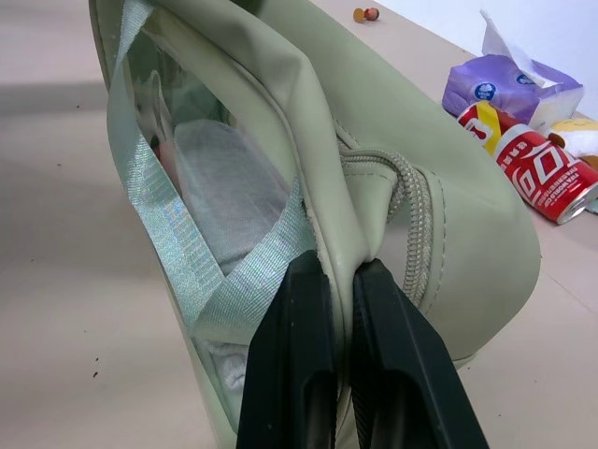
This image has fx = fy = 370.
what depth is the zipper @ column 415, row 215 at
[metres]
roughly 0.093 metres
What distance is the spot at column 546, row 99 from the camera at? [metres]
roughly 0.387 metres
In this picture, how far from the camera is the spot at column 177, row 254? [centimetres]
roughly 17.9 centimetres
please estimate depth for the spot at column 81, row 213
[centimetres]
roughly 25.7 centimetres
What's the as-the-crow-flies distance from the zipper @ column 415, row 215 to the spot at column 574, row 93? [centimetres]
roughly 44.0 centimetres
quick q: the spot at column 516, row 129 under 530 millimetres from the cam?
yes
